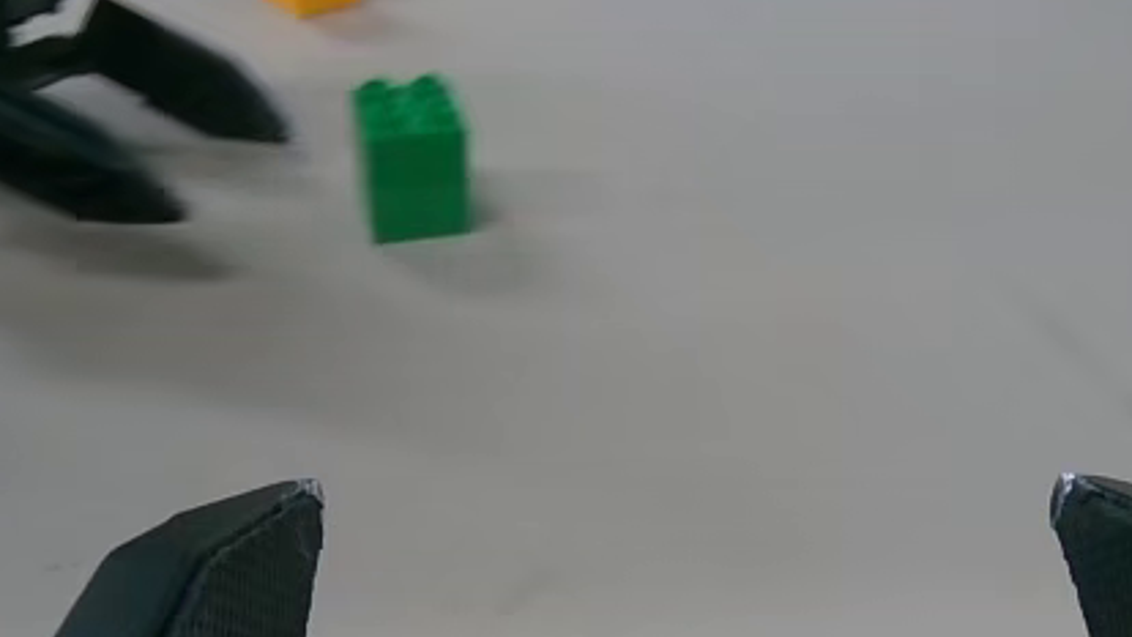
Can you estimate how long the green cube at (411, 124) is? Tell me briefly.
Taking its longest dimension, the green cube at (411, 124) measures about 4.5 cm.
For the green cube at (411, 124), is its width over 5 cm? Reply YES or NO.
NO
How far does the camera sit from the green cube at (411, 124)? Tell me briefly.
In camera coordinates, the green cube at (411, 124) has a depth of 31.4 cm.
